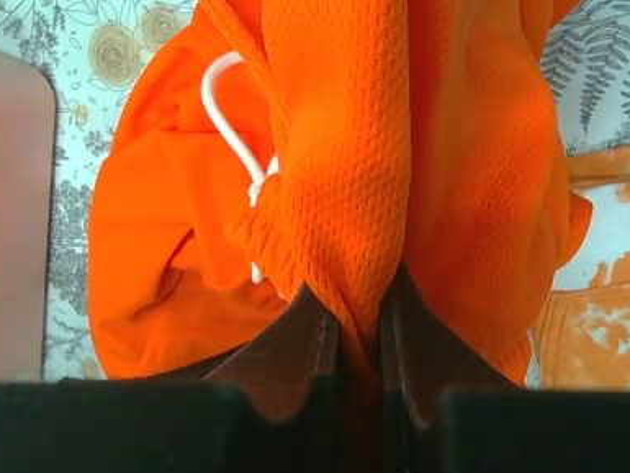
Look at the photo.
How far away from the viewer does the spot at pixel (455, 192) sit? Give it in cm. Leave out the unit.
14.5
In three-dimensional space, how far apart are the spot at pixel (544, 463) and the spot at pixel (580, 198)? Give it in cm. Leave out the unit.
26.1
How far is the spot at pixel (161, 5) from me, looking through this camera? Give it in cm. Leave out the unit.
38.2
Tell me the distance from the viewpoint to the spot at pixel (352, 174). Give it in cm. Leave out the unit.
11.0
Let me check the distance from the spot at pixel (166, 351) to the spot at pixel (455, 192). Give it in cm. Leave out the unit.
32.5
